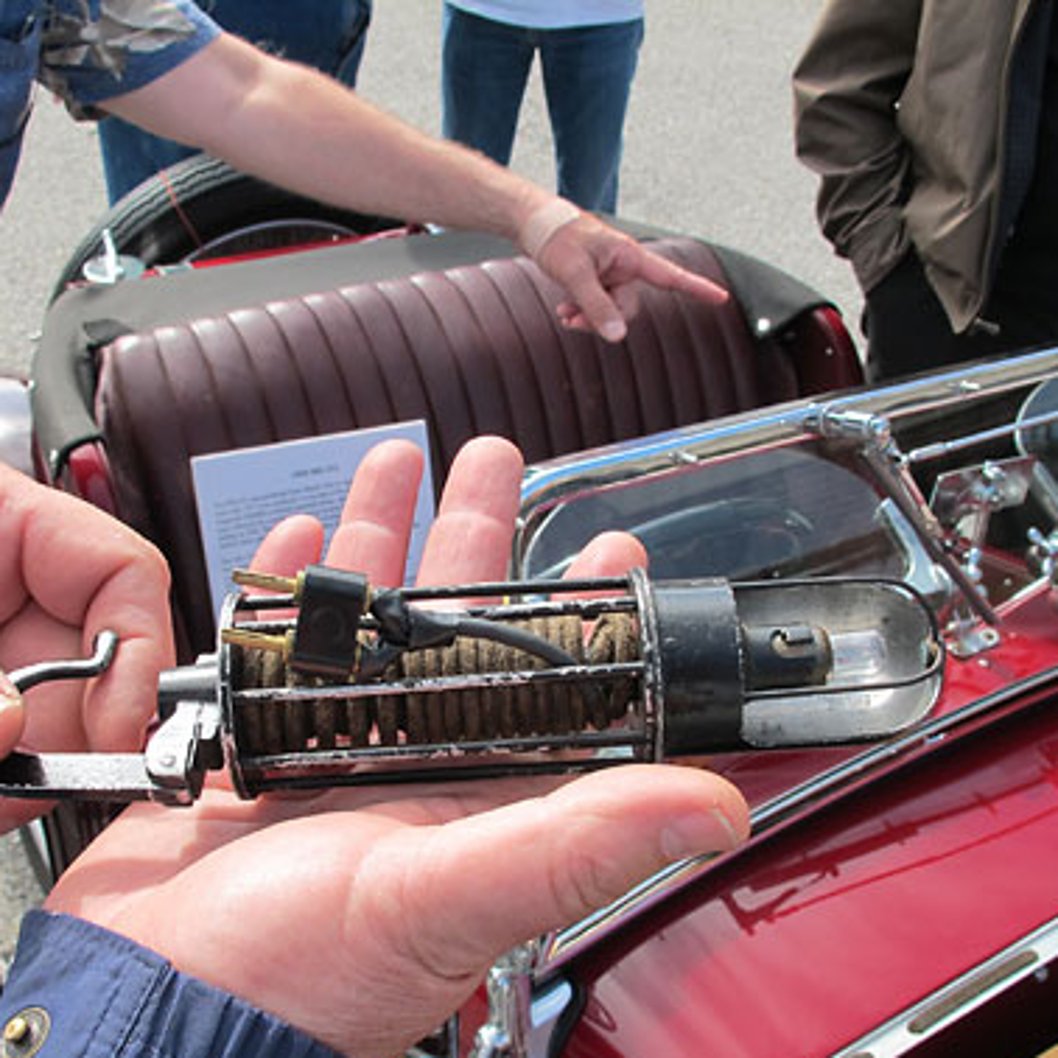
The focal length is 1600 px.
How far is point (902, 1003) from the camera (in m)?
0.782
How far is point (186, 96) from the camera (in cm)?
123.4
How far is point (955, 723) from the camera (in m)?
0.883
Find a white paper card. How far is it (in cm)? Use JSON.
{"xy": [286, 494], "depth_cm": 133.2}
